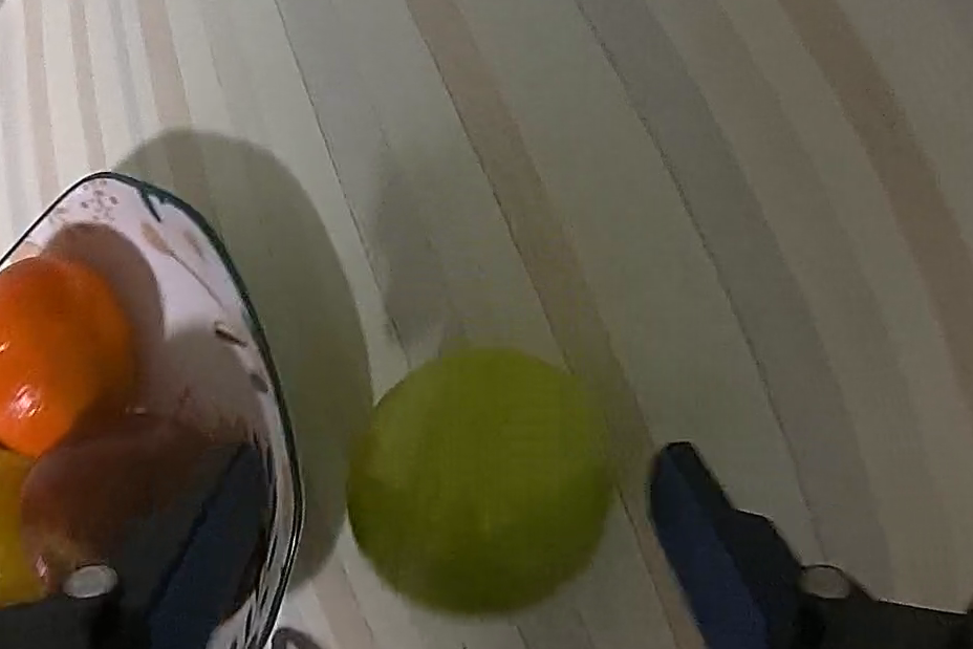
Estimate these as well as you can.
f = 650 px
the light green fruit at x=479, y=475 aperture needed (cm):
4.8
measured depth of the plate at x=199, y=343 (cm):
18.3
